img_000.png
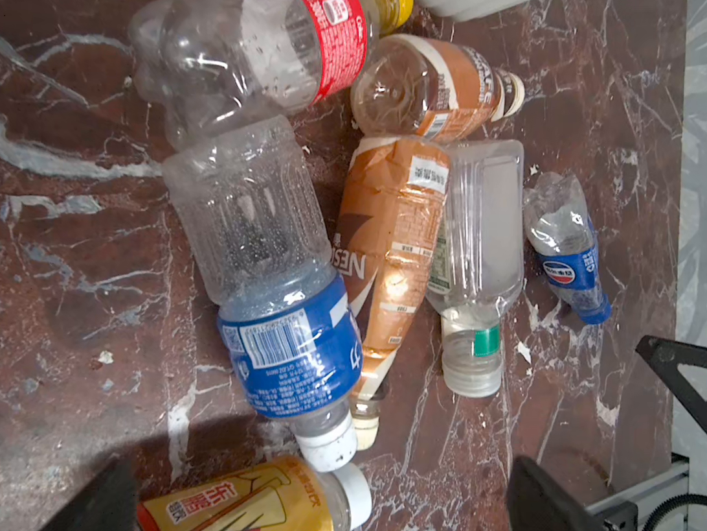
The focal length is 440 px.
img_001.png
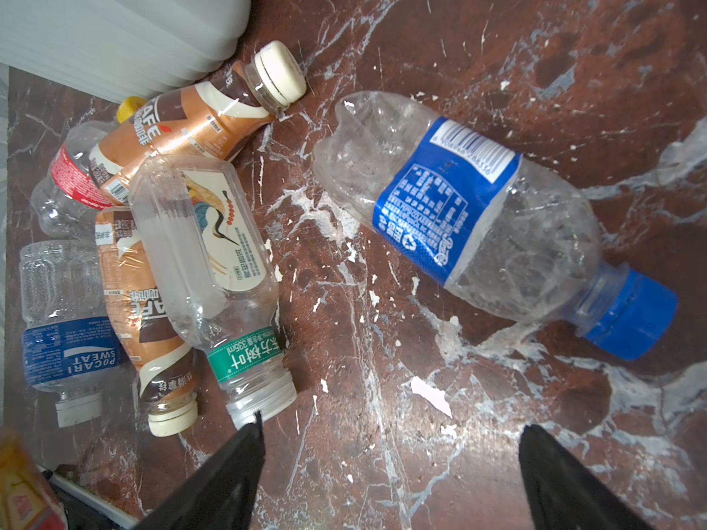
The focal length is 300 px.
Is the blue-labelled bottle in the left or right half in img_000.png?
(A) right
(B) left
(B) left
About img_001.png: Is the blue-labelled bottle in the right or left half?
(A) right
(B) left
(A) right
